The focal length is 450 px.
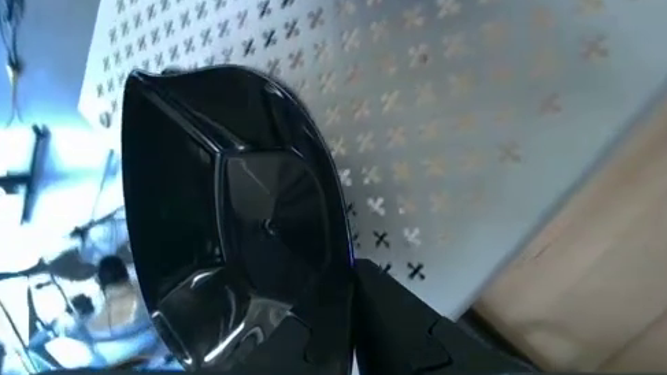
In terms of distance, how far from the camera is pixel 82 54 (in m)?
2.068

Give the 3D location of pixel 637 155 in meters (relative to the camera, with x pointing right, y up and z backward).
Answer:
(0.158, 0.017, -0.236)

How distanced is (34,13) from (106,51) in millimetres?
2643

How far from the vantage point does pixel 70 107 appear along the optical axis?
7.233 feet

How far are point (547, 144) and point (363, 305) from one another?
0.069 metres

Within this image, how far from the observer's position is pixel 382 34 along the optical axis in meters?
0.141

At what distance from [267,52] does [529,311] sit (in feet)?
0.727

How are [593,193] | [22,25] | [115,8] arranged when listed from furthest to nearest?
[22,25] > [593,193] > [115,8]

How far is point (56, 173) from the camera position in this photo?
94.78 inches

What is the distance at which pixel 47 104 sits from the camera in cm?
234.2

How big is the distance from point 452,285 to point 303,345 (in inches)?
3.45

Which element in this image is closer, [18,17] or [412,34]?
[412,34]

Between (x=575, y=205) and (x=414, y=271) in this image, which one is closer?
(x=414, y=271)

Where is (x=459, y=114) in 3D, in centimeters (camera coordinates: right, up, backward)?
(3.6, 2.1, -13.1)

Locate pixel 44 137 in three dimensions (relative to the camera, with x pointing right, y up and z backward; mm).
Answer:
(-1627, 281, -2429)

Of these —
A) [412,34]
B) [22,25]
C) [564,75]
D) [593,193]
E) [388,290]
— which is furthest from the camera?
[22,25]

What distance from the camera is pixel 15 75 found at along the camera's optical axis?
2521mm

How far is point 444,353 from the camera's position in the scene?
0.203 ft

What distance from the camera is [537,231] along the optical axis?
0.126 metres

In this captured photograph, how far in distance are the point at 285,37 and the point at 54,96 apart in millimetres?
2611

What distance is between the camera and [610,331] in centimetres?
25.2

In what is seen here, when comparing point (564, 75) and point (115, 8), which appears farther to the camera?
point (115, 8)
